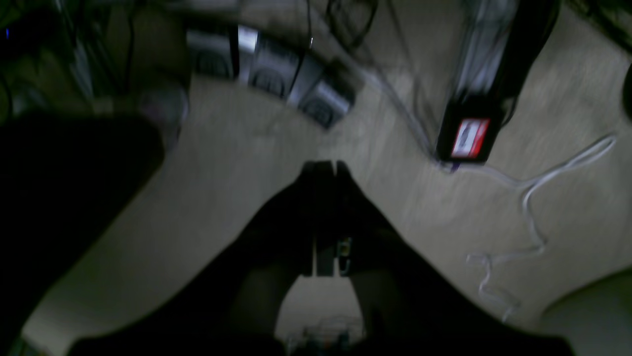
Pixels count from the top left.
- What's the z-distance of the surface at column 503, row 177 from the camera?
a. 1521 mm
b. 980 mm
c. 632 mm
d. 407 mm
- c. 632 mm
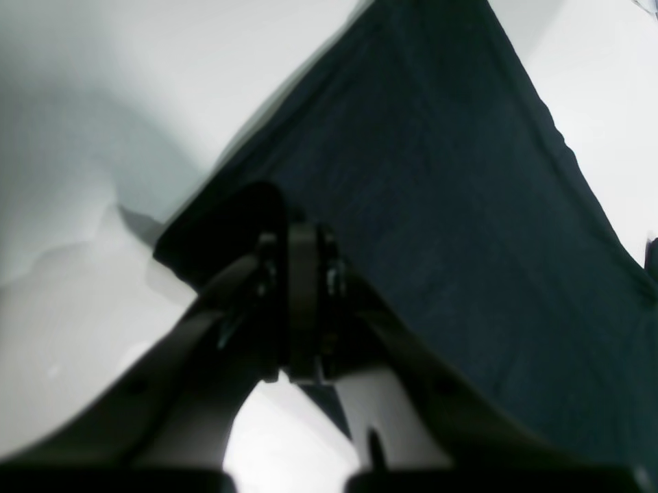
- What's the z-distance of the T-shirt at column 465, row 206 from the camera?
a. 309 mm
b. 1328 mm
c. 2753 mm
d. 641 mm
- a. 309 mm
